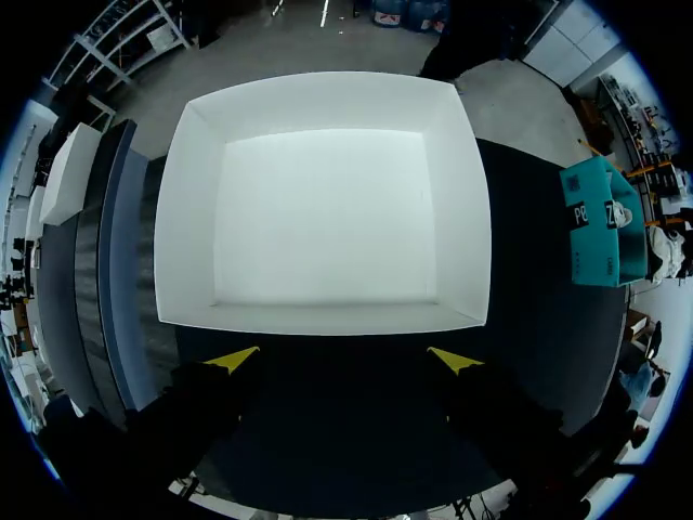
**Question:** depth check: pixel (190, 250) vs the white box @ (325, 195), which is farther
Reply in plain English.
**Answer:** That's the white box @ (325, 195).

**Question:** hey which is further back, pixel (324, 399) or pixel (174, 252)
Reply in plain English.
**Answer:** pixel (324, 399)

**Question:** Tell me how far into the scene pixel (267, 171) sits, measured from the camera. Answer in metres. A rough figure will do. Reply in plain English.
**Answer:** 0.34 meters, roughly.

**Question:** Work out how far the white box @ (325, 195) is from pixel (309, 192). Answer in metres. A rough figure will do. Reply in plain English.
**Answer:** Roughly 0.03 meters.

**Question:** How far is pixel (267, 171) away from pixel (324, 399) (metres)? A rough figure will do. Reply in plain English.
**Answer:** It comes to 0.40 meters.

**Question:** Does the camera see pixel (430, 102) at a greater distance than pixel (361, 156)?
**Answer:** No

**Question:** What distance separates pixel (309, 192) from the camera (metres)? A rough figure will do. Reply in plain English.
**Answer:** About 0.35 meters from the camera.

